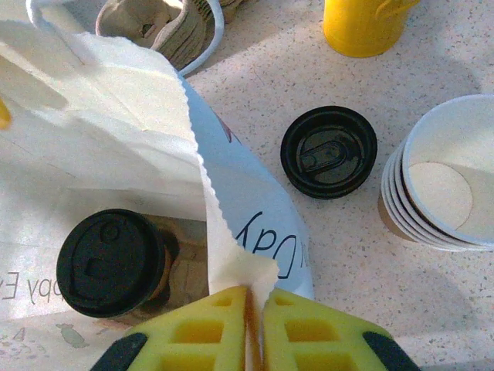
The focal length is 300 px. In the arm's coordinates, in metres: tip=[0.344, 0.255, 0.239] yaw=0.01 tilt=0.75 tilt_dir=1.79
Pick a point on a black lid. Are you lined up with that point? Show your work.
Black lid: pixel (329, 143)
Spot straight below the gripper: (294, 280)
Offset right in the image ≈ 0.043 m
Offset up in the image ≈ 0.135 m
Image right, in the arm's axes = (cos(yaw), sin(yaw)) = (cos(0.01), sin(0.01)) = (1.000, 0.010)
Image up, in the arm's axes = (-sin(yaw), cos(yaw)) = (-0.010, 1.000)
Move = offset right * image right + offset up * image up = 0.043 * (1.000, 0.010) + 0.135 * (-0.010, 1.000) = (0.042, 0.135) m
New position = tip + move = (0.344, 0.255) + (0.042, 0.135) = (0.386, 0.390) m
Length of the move = sqrt(0.042^2 + 0.135^2) = 0.141 m
Lined up (within 0.02 m)? 0.141 >= 0.02, so no
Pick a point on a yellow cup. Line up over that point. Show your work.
Yellow cup: pixel (363, 28)
Spot straight below the gripper: (294, 280)
Offset right in the image ≈ 0.084 m
Offset up in the image ≈ 0.247 m
Image right, in the arm's axes = (cos(yaw), sin(yaw)) = (cos(0.01), sin(0.01)) = (1.000, 0.010)
Image up, in the arm's axes = (-sin(yaw), cos(yaw)) = (-0.010, 1.000)
Move = offset right * image right + offset up * image up = 0.084 * (1.000, 0.010) + 0.247 * (-0.010, 1.000) = (0.082, 0.248) m
New position = tip + move = (0.344, 0.255) + (0.082, 0.248) = (0.426, 0.503) m
Length of the move = sqrt(0.082^2 + 0.248^2) = 0.261 m
Lined up to begin with (within 0.02 m)? 0.261 >= 0.02, so no
